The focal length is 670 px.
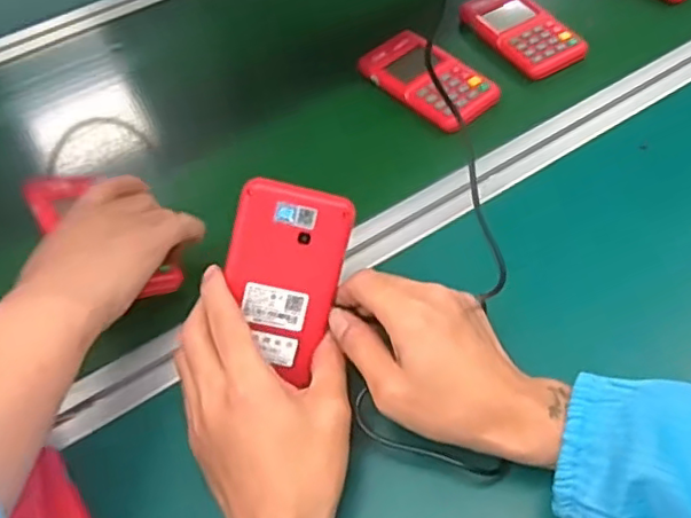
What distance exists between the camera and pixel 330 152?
86.7cm

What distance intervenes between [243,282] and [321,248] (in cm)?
5.2

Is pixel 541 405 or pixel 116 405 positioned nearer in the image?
pixel 541 405

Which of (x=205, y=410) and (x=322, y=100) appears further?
(x=322, y=100)

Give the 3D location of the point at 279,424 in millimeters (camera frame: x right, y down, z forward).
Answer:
(-33, 89, 384)

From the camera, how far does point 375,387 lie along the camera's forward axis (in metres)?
0.404

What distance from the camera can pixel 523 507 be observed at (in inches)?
15.19

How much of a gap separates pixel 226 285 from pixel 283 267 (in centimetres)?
3.5

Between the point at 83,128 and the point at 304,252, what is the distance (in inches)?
21.93

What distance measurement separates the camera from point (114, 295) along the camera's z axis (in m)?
0.421

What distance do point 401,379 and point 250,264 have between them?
11.9 cm

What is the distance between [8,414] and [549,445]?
26.5 cm

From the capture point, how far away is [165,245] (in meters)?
0.466

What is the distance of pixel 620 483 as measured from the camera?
1.119 feet

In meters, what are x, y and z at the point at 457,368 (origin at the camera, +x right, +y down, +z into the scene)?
(0.066, 0.061, 0.382)

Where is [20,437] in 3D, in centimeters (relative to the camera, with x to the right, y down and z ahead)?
(-14.5, 8.0, 34.5)

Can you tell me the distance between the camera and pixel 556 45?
23.61 inches

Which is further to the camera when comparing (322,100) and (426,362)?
(322,100)

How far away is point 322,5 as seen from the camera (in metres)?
0.790

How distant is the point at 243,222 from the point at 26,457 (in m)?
0.162

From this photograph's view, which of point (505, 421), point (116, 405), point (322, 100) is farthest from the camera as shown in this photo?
point (322, 100)

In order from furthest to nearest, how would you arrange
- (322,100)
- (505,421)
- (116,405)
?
(322,100)
(116,405)
(505,421)

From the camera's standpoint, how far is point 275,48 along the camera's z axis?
0.819 meters
